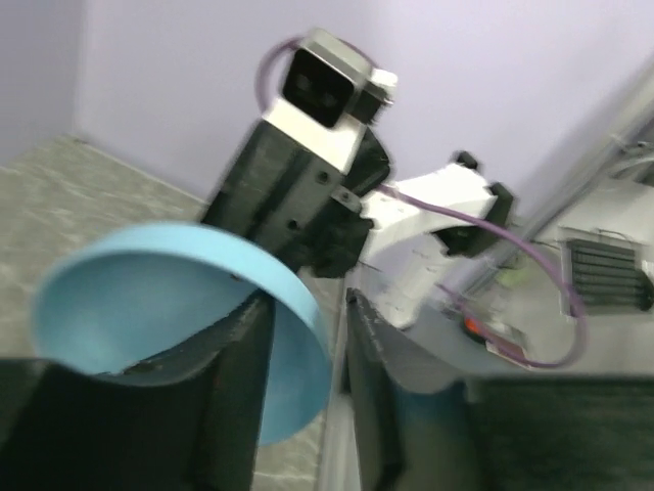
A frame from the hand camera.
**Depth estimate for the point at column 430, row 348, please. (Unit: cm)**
92.1

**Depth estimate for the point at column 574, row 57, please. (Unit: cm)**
69.2

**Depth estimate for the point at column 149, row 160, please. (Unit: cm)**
93.5

